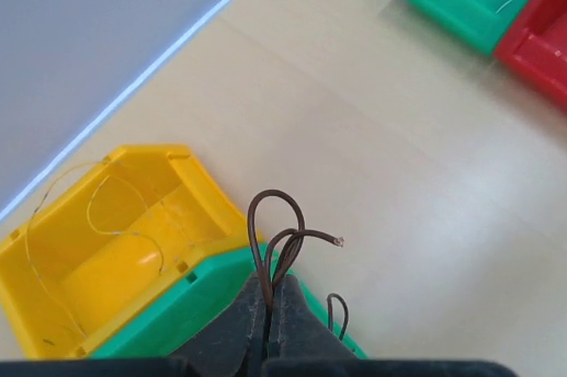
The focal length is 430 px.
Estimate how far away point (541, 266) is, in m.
0.328
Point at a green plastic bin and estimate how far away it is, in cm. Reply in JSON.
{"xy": [465, 9], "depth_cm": 36.1}
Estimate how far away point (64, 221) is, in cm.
33.4
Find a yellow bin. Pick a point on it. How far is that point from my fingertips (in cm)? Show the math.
Where the fingertips would meet: at (274, 280), depth ≈ 14.9 cm
Yellow bin: at (146, 216), depth ≈ 39.0 cm
Ahead = object depth − fingertip depth = 39.0 − 14.9 = 24.1 cm
Right of the fingertips ≈ -12.6 cm
Down from the fingertips ≈ -3.2 cm
Straight-line distance = √(ahead² + right² + down²) = √(24.1² + (-12.6)² + (-3.2)²) = 27.4 cm
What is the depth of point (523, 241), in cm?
33.6
